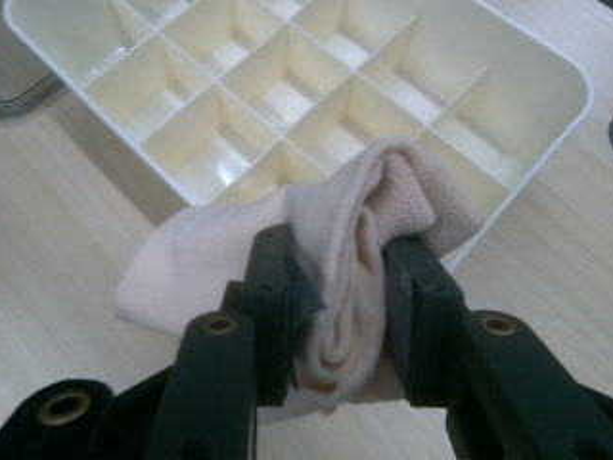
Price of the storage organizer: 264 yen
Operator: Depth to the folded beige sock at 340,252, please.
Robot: ~8.5 centimetres
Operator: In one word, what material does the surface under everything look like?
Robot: Wood
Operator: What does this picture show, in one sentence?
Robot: A black gripper holds a folded pale beige cloth item, probably a sock, near a white divided organizer tray.
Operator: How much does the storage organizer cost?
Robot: 264 yen
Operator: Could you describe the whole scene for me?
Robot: A black two-fingered gripper is holding a folded, pale pinkish-beige piece of knitted fabric that looks like a sock. Behind it is a cream-white tray divided into square compartments, and the ones in view look empty. Everything is above a light surface with a wood-grain look.
